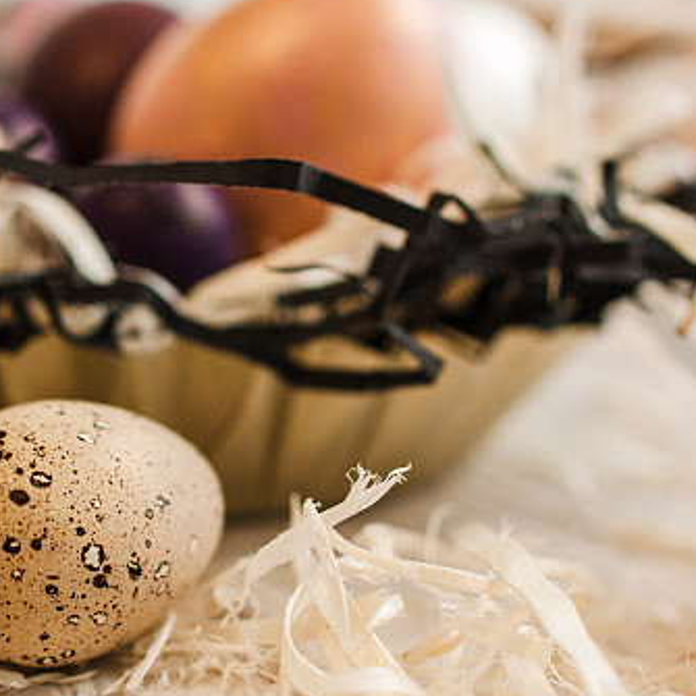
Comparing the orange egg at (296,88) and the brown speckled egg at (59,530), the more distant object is the orange egg.
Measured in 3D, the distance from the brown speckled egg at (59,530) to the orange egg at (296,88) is 4.0 inches.
